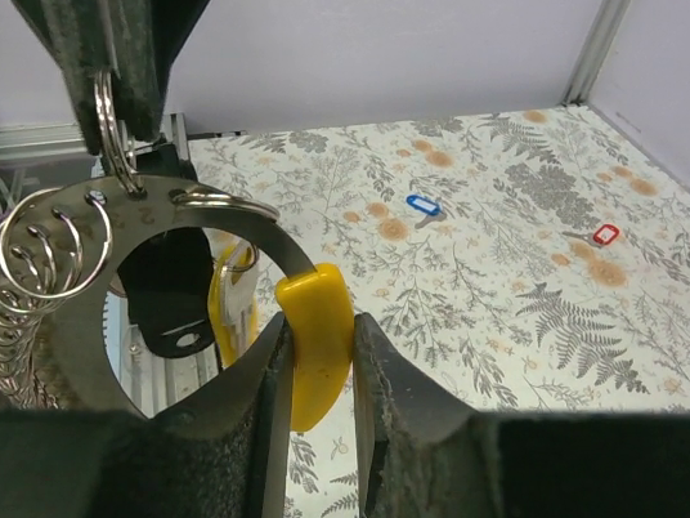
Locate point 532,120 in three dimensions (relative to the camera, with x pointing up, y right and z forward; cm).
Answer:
(23.6, 31.8, 86.5)

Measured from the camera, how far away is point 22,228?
0.354ft

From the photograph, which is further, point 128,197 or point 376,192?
point 376,192

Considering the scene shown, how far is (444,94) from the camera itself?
2.954ft

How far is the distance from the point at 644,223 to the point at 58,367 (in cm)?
74.7

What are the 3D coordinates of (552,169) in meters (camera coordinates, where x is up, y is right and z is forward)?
(0.135, 0.312, 0.767)

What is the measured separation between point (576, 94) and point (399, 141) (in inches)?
16.58

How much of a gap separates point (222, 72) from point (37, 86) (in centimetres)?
25.8

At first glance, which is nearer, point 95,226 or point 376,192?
point 95,226

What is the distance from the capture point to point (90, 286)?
0.12 m

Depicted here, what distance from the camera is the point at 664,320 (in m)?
0.58

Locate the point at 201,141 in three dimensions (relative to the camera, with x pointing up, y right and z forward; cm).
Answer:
(17.5, -21.3, 74.0)

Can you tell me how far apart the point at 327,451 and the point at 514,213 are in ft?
1.36

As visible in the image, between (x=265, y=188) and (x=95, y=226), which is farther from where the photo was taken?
(x=265, y=188)

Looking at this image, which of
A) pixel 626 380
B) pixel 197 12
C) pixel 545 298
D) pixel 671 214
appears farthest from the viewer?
pixel 671 214

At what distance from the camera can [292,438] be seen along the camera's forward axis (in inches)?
17.24

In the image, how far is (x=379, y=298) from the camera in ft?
1.83

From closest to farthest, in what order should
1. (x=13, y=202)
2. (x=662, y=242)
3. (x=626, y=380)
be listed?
(x=626, y=380) → (x=13, y=202) → (x=662, y=242)

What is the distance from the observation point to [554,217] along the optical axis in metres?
0.69

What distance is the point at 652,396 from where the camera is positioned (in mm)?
504

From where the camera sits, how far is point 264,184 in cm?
67.9

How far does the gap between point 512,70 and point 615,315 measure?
520mm

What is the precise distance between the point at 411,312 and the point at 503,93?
0.57 m
